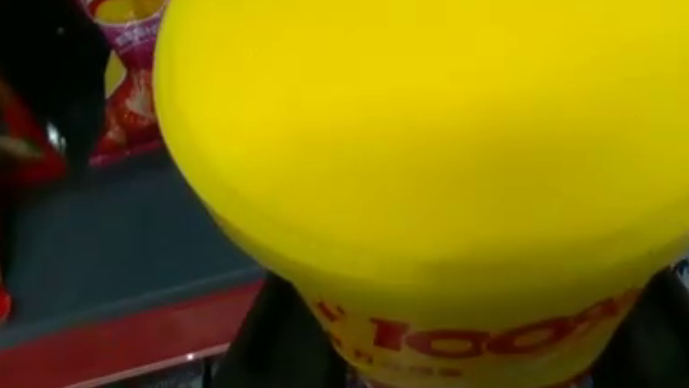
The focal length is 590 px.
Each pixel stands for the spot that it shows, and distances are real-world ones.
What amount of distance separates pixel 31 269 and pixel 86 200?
71mm

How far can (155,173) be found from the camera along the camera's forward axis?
0.497 metres

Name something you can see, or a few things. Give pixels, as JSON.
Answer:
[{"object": "held can", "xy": [472, 100]}]

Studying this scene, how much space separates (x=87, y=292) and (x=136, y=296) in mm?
38

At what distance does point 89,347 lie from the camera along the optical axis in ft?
1.262

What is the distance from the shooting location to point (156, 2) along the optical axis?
18.58 inches

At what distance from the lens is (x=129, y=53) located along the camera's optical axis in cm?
47.7

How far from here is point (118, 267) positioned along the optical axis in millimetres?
417

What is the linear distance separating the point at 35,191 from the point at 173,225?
0.150 metres

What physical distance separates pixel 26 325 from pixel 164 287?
8.9cm

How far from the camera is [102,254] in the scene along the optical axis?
43.1cm

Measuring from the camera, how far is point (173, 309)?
0.378 m

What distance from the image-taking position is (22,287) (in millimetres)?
426

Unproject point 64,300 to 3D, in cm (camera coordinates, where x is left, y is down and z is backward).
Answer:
(18.0, 7.0, -40.6)

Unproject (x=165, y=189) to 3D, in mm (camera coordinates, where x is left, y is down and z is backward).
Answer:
(135, -2, -476)
